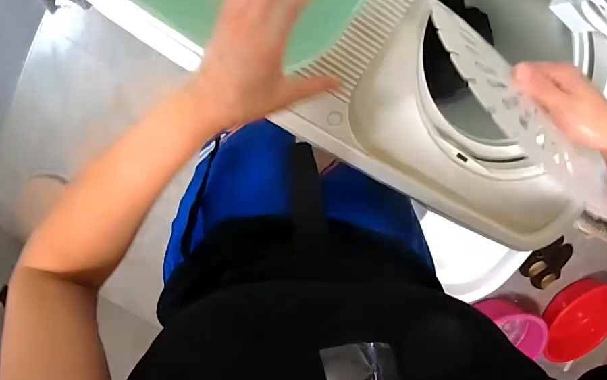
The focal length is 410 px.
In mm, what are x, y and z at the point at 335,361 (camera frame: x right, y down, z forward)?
(15, 91, 204)

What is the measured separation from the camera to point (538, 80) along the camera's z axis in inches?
11.16

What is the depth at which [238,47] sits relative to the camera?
0.954ft

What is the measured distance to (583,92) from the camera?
27.5 cm

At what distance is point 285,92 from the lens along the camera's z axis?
1.039ft

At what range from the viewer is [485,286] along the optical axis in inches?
44.14

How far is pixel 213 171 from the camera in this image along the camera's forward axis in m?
0.519

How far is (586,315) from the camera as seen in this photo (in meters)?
1.713

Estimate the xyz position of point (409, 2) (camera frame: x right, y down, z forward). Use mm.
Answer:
(97, -173, 345)

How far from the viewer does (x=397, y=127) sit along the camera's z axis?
1.343ft

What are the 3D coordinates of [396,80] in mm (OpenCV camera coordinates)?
(92, -107, 392)

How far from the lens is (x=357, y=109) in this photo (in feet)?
1.325
